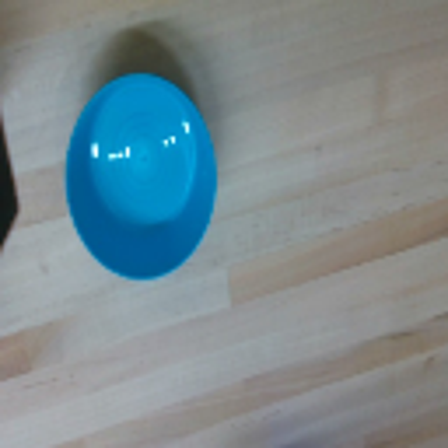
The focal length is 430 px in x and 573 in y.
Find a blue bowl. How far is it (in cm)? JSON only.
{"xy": [141, 176], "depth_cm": 37.7}
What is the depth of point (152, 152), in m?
0.373
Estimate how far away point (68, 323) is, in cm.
41.3
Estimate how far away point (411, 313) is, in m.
0.483
